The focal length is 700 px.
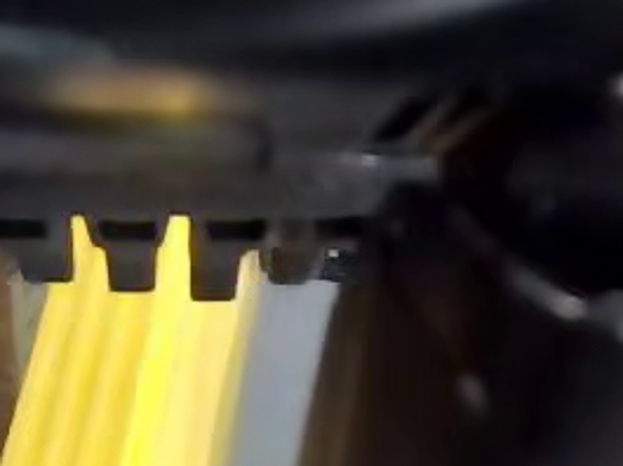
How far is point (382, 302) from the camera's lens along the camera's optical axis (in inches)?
2.36

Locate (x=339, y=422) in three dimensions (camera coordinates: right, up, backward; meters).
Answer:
(0.003, -0.017, -0.062)

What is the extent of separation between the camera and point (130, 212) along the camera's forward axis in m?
0.079

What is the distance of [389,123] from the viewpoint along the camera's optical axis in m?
0.057

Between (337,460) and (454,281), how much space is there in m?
0.020

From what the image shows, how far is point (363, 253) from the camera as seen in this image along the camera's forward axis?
0.217 ft

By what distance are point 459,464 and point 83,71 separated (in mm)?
38

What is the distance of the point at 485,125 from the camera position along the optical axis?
0.059 m

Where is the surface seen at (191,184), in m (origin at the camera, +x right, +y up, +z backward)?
(-0.011, 0.005, -0.068)

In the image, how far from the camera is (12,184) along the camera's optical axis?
0.065 metres

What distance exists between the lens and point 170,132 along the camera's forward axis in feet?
0.179

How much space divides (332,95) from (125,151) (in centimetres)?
1.7

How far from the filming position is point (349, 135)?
5.8cm

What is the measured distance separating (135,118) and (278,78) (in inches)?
0.42

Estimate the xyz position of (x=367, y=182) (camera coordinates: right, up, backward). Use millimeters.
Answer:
(5, 4, -67)

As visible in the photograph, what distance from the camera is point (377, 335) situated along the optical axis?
0.060 metres
